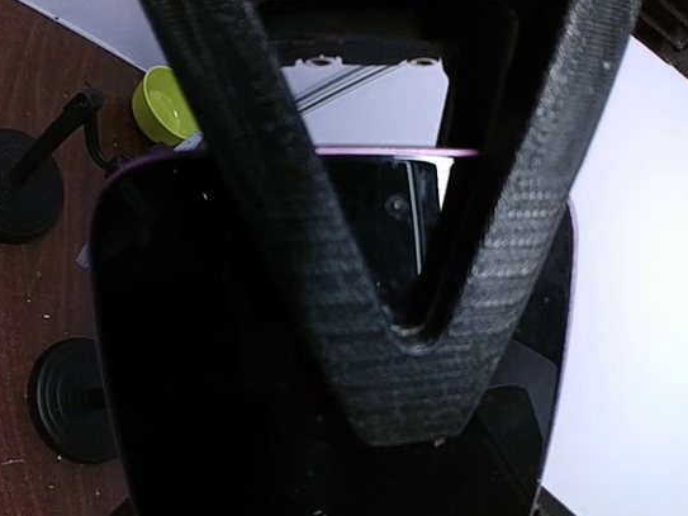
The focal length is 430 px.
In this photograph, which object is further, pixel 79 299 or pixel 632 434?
pixel 632 434

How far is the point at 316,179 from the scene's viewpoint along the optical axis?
0.141 feet

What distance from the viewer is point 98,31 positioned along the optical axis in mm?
494

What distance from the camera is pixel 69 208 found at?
367mm

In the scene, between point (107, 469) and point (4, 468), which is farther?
point (107, 469)

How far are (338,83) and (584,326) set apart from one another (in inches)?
22.89

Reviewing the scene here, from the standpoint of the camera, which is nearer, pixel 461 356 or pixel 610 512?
pixel 461 356

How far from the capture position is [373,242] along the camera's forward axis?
5.4 cm

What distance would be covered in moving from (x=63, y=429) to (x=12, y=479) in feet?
0.208

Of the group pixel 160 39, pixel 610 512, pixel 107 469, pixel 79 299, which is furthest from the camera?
pixel 610 512

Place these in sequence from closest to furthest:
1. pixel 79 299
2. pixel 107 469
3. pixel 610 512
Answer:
1. pixel 107 469
2. pixel 79 299
3. pixel 610 512

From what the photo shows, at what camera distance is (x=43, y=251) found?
12.88 inches

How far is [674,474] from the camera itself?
42.3 cm

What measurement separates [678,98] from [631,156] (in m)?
0.144

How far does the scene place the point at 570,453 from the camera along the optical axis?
0.498 m

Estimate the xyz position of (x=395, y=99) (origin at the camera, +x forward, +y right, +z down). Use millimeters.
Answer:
(715, 92, -276)

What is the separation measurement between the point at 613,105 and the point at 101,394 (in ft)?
2.471

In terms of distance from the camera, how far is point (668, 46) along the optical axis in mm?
70

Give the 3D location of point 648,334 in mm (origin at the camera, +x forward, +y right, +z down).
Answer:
(484, 419, 104)

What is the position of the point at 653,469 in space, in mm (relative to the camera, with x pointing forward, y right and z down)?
(440, 431, 292)

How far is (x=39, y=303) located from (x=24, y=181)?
4.24 inches

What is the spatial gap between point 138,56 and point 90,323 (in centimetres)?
43.3

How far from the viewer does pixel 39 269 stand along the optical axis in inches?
12.55
